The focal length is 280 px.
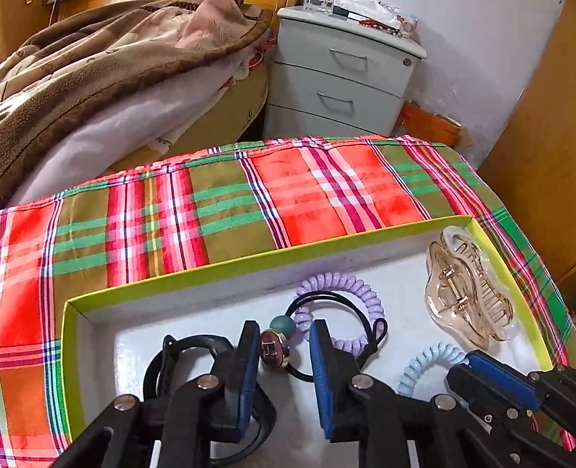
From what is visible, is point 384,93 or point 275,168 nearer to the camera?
point 275,168

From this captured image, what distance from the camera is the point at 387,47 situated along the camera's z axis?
572 mm

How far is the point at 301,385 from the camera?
0.408ft

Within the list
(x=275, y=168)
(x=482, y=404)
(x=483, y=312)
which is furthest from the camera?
(x=275, y=168)

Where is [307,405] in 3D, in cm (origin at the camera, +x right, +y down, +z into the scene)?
(1.0, 8.5, 11.8)

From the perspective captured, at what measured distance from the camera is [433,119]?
0.889m

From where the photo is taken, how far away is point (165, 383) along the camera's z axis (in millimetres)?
102

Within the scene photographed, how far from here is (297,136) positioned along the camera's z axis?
84.2 cm

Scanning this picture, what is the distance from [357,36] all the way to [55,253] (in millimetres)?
760

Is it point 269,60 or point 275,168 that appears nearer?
point 275,168

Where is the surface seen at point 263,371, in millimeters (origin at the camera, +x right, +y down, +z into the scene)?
(-12, 68, 126)

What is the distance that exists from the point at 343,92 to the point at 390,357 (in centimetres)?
74.4

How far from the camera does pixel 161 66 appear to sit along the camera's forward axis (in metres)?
0.357

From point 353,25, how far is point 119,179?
69.8 cm

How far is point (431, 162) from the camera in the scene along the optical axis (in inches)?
11.29

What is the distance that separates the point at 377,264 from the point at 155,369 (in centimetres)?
14.7

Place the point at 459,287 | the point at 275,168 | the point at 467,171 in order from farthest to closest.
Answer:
the point at 467,171, the point at 275,168, the point at 459,287

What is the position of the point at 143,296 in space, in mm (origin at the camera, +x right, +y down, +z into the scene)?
(-70, 29, 119)

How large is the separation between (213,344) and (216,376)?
0.130 feet

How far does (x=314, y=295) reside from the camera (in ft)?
0.497

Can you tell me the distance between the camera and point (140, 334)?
0.126 m

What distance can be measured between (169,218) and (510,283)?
0.830 feet

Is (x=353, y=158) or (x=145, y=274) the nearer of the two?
(x=145, y=274)
